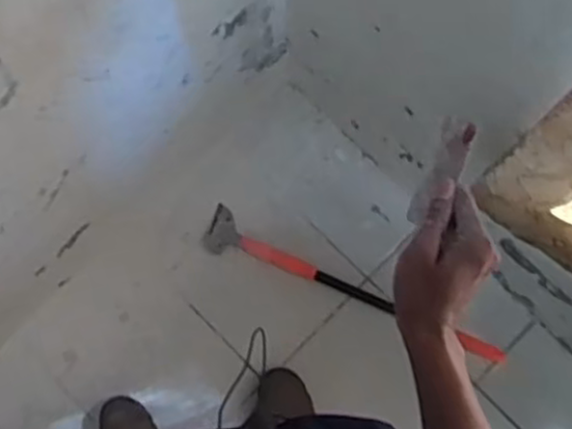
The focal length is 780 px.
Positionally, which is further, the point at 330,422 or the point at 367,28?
the point at 367,28

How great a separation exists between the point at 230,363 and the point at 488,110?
782mm

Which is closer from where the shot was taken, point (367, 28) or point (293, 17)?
point (367, 28)

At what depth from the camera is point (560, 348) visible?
1593mm

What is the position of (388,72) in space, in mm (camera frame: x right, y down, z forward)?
(163, -227, 1243)

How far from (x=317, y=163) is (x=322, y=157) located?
16 millimetres

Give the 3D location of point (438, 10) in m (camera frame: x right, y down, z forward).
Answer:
(0.185, -0.249, 0.946)

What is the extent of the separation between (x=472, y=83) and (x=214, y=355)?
81.2 cm

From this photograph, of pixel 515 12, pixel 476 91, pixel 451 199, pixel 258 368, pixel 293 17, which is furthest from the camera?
pixel 258 368

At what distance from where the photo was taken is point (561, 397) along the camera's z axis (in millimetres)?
1663

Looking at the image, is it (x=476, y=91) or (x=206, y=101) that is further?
(x=206, y=101)

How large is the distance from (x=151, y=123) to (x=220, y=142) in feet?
0.997

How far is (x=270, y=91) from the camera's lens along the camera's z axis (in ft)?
5.446

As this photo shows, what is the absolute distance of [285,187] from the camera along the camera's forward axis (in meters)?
1.647

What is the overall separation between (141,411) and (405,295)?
1033mm

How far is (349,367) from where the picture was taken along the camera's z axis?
5.169 feet

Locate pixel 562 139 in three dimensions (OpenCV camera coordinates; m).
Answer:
(0.298, -0.081, 0.843)

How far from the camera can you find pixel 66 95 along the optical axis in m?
1.008

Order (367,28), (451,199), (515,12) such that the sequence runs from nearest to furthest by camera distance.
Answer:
(451,199) < (515,12) < (367,28)

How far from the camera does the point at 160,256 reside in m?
1.590

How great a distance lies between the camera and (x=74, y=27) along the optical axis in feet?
2.927

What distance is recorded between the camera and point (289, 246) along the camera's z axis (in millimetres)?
1615

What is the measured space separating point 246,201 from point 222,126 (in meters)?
0.167
